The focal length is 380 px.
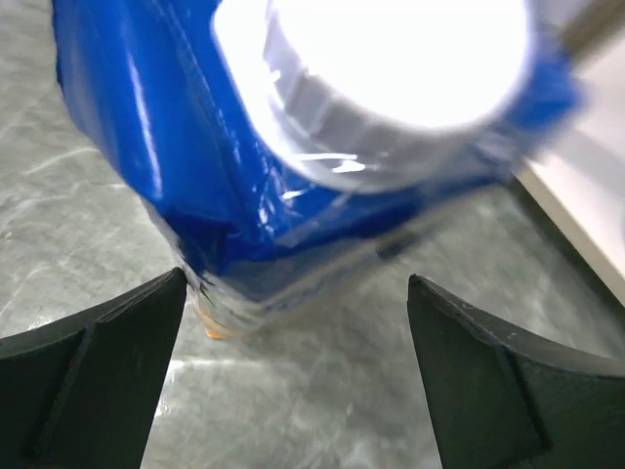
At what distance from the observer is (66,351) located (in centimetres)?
7.8

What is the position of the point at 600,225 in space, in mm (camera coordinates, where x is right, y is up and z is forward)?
(180, 7, 236)

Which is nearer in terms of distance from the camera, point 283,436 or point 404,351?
point 283,436

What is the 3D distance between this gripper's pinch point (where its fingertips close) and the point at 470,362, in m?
0.07

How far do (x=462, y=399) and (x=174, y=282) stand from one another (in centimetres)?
9.9

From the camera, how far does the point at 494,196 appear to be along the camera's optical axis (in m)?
0.30

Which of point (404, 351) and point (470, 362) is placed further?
point (404, 351)

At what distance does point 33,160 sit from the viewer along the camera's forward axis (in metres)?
0.27

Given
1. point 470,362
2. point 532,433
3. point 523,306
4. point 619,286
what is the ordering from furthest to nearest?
point 523,306 > point 619,286 > point 470,362 > point 532,433

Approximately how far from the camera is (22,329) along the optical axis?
9.57 inches

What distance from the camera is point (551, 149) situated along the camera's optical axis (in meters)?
0.24

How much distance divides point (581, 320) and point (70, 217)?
1.254ft

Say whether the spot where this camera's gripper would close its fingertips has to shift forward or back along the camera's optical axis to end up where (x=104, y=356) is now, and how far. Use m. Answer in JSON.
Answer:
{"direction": "back", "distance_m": 0.058}

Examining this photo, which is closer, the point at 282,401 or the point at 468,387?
the point at 468,387

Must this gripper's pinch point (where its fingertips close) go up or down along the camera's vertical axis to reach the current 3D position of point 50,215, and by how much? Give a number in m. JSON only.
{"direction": "up", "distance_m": 0.033}

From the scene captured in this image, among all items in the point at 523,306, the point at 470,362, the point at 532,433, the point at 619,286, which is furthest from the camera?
the point at 523,306

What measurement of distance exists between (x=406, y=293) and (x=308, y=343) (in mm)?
80

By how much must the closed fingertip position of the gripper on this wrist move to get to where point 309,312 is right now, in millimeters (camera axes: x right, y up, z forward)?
(4, -35, 117)

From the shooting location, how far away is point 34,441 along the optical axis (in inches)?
2.79

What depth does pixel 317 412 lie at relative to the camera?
0.827 ft

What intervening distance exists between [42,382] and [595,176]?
298mm

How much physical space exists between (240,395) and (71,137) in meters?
0.22

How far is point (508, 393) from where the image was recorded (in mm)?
73

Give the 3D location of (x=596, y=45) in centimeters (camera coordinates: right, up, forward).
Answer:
(13.9, 9.3, 18.5)

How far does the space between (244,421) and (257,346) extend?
0.156 feet

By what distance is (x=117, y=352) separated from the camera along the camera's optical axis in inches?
3.85

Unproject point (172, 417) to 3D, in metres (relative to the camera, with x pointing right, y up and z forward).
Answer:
(-0.088, -0.115, 0.241)
